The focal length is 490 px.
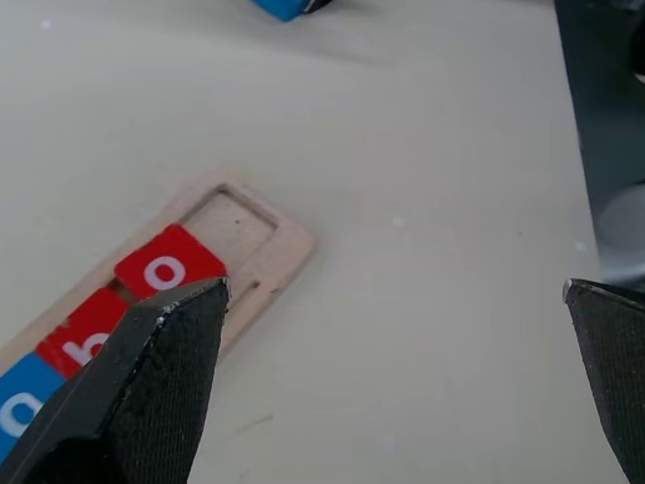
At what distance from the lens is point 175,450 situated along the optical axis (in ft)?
0.242

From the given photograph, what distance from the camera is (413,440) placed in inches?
6.54

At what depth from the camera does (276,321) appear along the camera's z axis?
0.184 meters

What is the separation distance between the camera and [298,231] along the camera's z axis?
0.657 feet

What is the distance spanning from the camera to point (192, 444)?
0.080 m

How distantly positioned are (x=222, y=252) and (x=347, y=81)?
11.2 centimetres

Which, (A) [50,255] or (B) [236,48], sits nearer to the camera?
(A) [50,255]

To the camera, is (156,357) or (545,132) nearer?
(156,357)

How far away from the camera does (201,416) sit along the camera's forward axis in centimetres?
8.5

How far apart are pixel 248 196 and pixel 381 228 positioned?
5.7cm

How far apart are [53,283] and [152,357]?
132 millimetres

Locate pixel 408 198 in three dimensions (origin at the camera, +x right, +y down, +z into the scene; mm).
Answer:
(38, -19, 217)

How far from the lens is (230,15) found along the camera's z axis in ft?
0.848

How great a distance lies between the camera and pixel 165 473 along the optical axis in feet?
0.231

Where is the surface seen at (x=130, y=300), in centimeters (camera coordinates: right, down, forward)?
(-6.8, 2.1, 17.7)

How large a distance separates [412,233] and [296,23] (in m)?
0.136

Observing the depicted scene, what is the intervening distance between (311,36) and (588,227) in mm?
168

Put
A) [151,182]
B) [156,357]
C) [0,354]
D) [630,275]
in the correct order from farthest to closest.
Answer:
[630,275]
[151,182]
[0,354]
[156,357]

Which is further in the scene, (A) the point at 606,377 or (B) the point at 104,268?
(B) the point at 104,268

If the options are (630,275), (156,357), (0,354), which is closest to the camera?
(156,357)

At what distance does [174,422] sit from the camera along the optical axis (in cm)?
7.4

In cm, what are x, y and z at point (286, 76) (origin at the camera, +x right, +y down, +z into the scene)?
(-1.7, -8.1, 24.4)

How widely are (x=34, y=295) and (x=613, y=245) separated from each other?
379 mm
